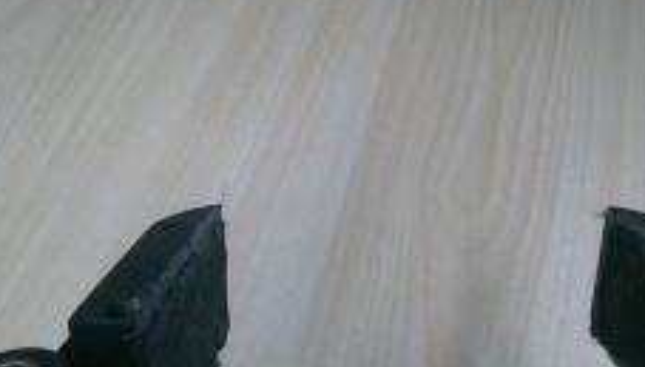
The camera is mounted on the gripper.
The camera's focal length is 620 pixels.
Tell me the distance from the viewpoint to the surface at (586,243).
6.4 inches
How far into the scene is the surface at (367,18), counting from the camera?
9.0 inches
Any idea how far the surface at (294,75) is from the surface at (206,362)?
5.4 inches
What is the depth value of the surface at (242,92)?
8.2 inches
Next, the distance between the surface at (586,243) and the surface at (535,209).
0.7 inches
How distant is the surface at (203,172) from the surface at (367,18)?
3.4 inches
quick q: the surface at (535,209) under 16 inches from the cam? (yes/no)
yes
Work out how much farther the surface at (294,75) lies from the camera than the surface at (206,362) does.
4.8 inches
